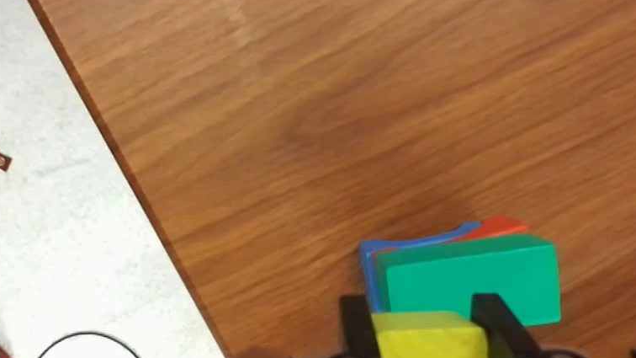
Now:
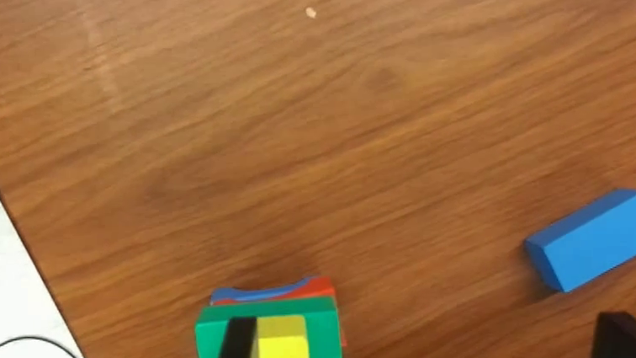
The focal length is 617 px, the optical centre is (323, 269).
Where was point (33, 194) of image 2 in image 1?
[154, 144]
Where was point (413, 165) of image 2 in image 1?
[584, 88]
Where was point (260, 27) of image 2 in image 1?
out of view
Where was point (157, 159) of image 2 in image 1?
[292, 97]
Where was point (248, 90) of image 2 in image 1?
[394, 10]
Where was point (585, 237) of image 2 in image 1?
out of view
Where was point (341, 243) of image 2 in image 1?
[500, 183]
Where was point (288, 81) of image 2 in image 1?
out of view
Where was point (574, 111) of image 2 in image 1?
out of view
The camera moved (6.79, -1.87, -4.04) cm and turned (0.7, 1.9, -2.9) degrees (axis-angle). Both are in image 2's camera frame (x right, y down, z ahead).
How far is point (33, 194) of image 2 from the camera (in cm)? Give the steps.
In image 1: (154, 144)
Lens distortion: small
With the camera's turn undone = (154, 144) rotated by (-0.7, -1.9, 2.9) degrees = (139, 142)
Disparity in x = 139 - 33 = 106 px
Pixels from centre = 139 - 323 = -184 px
Depth = (focal length · move right - pixels from centre · move ahead) / disparity = (617 · 6.79 - (-184) · (-4.04)) / 106 = (4189.43 - 743.36) / 106 = 3446.07 / 106 = 32.5 cm
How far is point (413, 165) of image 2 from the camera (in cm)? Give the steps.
In image 1: (584, 88)
Lens distortion: small
With the camera's turn undone = (584, 88) rotated by (-0.7, -1.9, 2.9) degrees = (568, 111)
Disparity in x = 568 - 413 = 155 px
Pixels from centre = 568 - 323 = 245 px
Depth = (focal length · move right - pixels from centre · move ahead) / disparity = (617 · 6.79 - 245 · (-4.04)) / 155 = (4189.43 - (-989.8)) / 155 = 5179.23 / 155 = 33.4 cm
